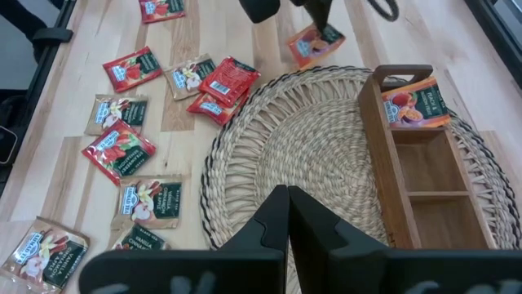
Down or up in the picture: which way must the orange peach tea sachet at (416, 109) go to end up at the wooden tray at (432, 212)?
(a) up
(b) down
b

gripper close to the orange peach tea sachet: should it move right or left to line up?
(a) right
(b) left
a

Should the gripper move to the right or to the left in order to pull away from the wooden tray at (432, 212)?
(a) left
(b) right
a

